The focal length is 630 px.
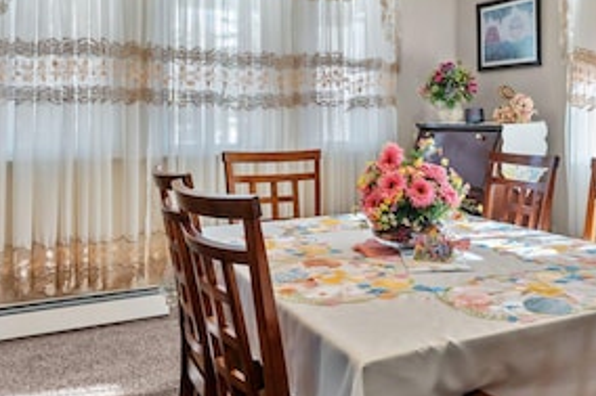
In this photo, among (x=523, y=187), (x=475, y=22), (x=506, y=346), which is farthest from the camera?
(x=475, y=22)

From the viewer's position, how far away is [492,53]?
4.47m

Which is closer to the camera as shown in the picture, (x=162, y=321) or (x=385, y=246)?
(x=385, y=246)

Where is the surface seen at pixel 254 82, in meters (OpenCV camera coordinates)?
(-0.26, -0.78, 4.32)

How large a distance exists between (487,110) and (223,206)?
3.59 metres

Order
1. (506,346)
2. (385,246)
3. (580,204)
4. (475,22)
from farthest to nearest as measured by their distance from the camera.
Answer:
(475,22) > (580,204) > (385,246) > (506,346)

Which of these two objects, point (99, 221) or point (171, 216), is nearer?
point (171, 216)

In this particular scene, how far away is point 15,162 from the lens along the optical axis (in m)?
3.95

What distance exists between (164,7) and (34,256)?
1.63 metres

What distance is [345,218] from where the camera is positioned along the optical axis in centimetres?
274

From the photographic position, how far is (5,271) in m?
4.00

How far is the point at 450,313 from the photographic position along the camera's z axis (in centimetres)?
144

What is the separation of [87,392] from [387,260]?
1800 mm

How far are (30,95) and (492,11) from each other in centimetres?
304

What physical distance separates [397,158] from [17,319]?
9.19ft

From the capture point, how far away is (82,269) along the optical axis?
411 centimetres

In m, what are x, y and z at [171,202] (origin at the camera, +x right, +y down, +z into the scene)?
(-0.33, 0.00, 1.88)

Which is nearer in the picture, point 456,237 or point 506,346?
point 506,346

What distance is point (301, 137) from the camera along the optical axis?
4471 millimetres

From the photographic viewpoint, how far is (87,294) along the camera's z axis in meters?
4.17

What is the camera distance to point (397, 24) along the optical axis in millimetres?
4625

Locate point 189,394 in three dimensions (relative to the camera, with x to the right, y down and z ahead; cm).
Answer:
(-33, 64, 231)

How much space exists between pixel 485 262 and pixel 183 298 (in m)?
0.86
